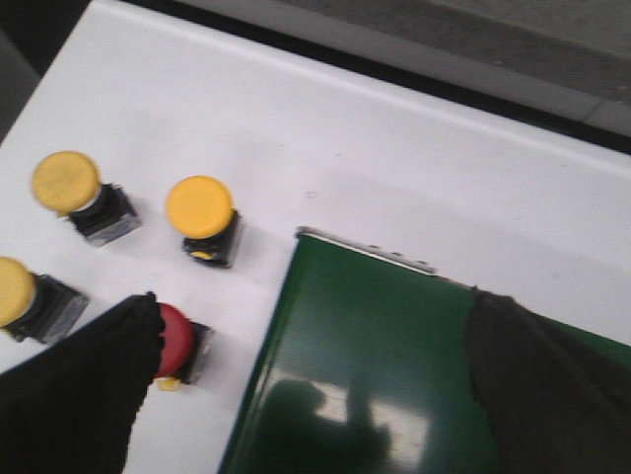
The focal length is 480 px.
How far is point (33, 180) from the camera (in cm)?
27.4
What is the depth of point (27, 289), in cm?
25.3
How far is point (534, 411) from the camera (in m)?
0.083
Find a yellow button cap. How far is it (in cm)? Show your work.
Pixel: (16, 278)
Edges: (17, 261), (17, 318)
Size in the image = 318 − 261 = 57 px
Physical size ≈ 3.0 cm
Depth = focal length × physical size ÷ size in the image = 480 × 3.0 ÷ 57 = 25.3 cm
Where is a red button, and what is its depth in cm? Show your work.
Pixel: (178, 331)
Edges: (173, 372), (176, 309)
Size in the image = √((176 − 173)² + (372 − 309)²) = 63 px
Physical size ≈ 3.1 cm
Depth = focal length × physical size ÷ size in the image = 480 × 3.1 ÷ 63 = 23.6 cm
